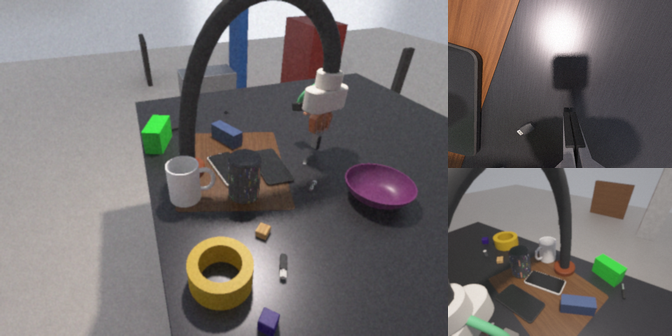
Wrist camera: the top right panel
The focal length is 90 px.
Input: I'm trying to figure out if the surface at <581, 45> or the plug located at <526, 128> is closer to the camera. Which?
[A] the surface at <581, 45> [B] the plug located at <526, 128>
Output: [A]
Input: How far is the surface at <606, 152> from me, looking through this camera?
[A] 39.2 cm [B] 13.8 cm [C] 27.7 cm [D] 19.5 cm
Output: [B]
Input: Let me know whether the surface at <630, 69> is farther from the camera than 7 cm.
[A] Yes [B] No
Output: [A]
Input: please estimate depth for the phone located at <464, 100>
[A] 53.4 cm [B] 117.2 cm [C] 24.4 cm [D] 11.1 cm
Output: [D]
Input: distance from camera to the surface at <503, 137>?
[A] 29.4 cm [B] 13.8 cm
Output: [B]
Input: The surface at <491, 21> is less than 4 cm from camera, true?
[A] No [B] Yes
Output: [A]
